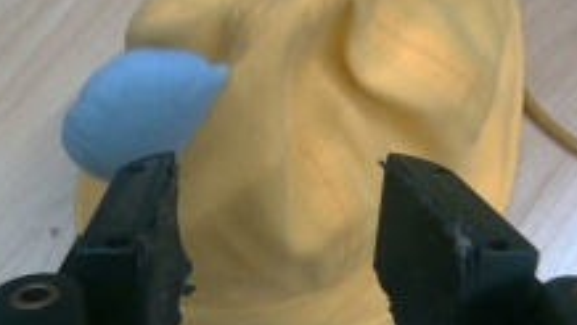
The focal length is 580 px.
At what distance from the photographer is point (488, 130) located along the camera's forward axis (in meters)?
0.258

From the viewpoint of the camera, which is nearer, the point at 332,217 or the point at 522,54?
the point at 332,217

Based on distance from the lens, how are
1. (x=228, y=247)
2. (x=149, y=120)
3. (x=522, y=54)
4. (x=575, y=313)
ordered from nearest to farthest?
(x=575, y=313)
(x=149, y=120)
(x=228, y=247)
(x=522, y=54)

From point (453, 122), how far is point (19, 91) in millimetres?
205

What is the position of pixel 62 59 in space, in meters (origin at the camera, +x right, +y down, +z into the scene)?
(-0.114, -0.052, 0.281)

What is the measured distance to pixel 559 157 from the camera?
27.9cm

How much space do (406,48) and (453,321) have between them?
4.59 inches

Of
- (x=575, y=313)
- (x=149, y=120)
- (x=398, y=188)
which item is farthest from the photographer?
(x=149, y=120)

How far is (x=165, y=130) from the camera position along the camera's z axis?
0.151 meters

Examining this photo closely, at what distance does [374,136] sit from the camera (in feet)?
0.609

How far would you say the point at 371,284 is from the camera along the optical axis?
0.773ft

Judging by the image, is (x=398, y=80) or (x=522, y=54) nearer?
(x=398, y=80)

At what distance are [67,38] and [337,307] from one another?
18.7 cm

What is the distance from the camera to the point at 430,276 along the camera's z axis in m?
0.087

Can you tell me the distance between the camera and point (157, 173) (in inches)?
3.92

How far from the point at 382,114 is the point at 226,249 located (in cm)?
6.4

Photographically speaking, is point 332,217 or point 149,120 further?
point 332,217

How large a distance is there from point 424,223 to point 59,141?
22.4 centimetres

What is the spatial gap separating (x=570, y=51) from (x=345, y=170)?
0.562ft

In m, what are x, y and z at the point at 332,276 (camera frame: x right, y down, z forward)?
(0.015, 0.041, 0.208)

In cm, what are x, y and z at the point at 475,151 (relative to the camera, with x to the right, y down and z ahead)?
(7.8, -0.4, 25.2)

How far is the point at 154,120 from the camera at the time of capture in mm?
147

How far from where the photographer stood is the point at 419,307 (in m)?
0.090
